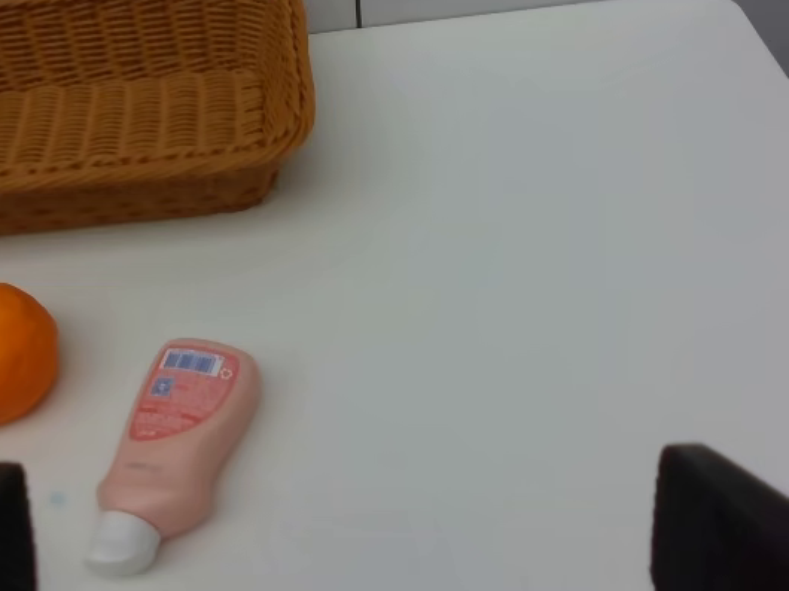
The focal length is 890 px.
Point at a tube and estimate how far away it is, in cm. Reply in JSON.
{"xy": [176, 447], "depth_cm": 38.2}
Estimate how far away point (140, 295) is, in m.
0.48
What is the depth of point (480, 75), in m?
0.57
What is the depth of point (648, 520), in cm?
36.0
